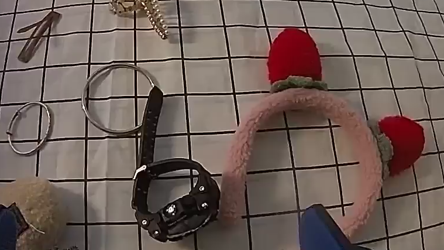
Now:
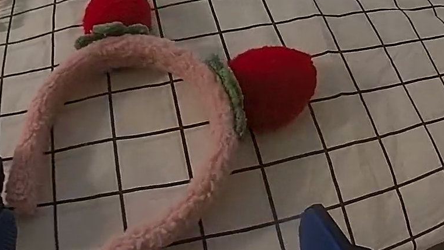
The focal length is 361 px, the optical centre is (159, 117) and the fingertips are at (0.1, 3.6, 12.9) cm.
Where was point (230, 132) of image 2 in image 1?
[380, 180]
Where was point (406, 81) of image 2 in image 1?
out of view
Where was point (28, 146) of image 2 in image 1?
[240, 173]
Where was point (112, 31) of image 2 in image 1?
[306, 85]
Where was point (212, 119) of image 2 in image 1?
[367, 167]
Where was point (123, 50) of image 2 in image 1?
[311, 101]
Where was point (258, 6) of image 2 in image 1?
[384, 71]
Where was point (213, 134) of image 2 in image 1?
[368, 179]
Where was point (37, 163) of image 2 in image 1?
[243, 186]
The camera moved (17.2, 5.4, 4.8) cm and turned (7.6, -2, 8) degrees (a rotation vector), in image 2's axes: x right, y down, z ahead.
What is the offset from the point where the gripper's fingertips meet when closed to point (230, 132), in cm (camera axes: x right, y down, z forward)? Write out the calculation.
Same point in image 1: (380, 180)
Lens distortion: too large to triangulate
Estimated depth ≈ 20.9 cm
Right of the camera = (x - centre x) * depth / focal length = (230 - 159) * 20.9 / 361 = 4.1 cm
Down from the camera = (y - centre y) * depth / focal length = (132 - 117) * 20.9 / 361 = 0.9 cm
From the fingertips = (right, down, depth) - fingertips = (4.1, 0.9, 20.9) - (0.1, 3.6, 12.9) = (4.0, -2.7, 8.0) cm
Between the fingers? no
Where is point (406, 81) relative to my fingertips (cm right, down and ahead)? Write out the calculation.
Same point in image 1: out of view, so can't triangulate
Estimated depth ≈ 24.4 cm
Right of the camera ≈ 20.3 cm
Down from the camera ≈ -3.0 cm
From the fingertips = (right, down, depth) - fingertips = (20.3, -3.0, 24.4) - (0.1, 3.6, 12.9) = (20.2, -6.6, 11.5) cm
Between the fingers? no
